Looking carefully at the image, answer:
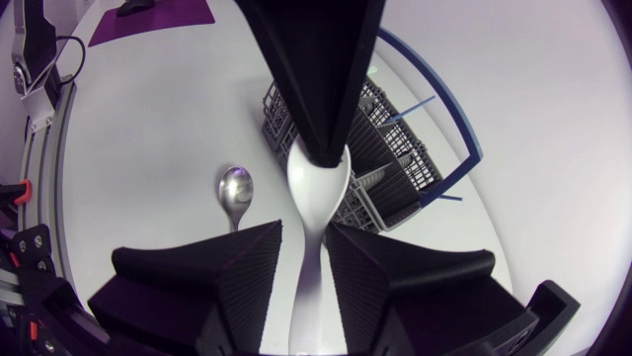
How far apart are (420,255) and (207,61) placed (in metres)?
0.458

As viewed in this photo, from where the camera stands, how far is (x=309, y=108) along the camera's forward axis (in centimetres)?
9.1

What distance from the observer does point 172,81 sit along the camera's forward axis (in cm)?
32.2

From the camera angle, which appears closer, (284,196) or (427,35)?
(284,196)

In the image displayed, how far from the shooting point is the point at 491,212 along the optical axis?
0.512m

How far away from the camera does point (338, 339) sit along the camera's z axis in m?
0.223

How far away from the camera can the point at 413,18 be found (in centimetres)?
55.7

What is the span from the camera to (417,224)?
0.370 meters

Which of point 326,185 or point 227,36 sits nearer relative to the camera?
point 326,185

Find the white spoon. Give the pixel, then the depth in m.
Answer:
(316, 193), 0.112 m

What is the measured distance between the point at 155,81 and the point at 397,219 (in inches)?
16.72

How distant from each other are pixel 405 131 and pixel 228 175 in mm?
249

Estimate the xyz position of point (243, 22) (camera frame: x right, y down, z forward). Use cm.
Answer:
(-17.4, -39.4, 50.5)

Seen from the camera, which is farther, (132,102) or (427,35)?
(427,35)

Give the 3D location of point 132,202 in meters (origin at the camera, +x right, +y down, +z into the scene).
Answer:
(-0.214, 0.044, 0.213)

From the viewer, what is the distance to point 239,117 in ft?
1.114

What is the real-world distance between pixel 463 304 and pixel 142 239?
11.20 inches

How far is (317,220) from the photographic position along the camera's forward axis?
0.105 m
